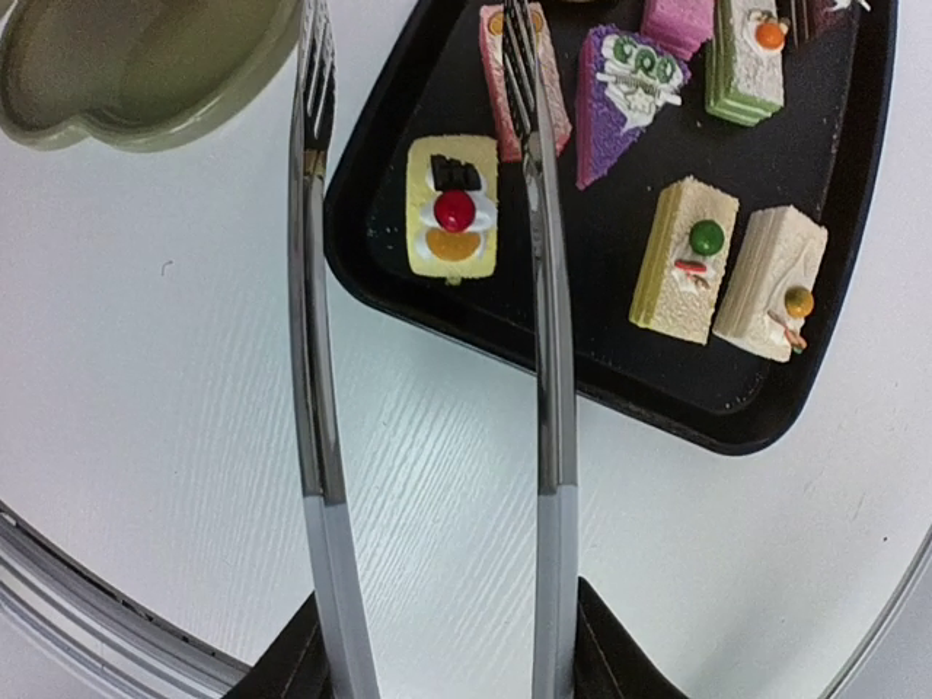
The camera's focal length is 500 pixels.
how far r the fingers from the black tray at column 810, row 159
Roughly is fine. Answer in a sentence.
Answer:
That's about 269 millimeters.
left/right distance from the fingertips to the pink cake at column 680, row 25
Roughly is fine. Answer in a sentence.
Answer:
My estimate is 103 millimeters right.
I want to know how far the pink cake at column 680, row 25 is from the camera. Roughly is fine. Answer in a sentence.
Answer:
The depth is 176 millimeters.
Given the wrist camera frame, should the end effector be moved up or down to point directly at the pink cake at column 680, row 25? Tell me briefly.
Answer:
Up, in the image.
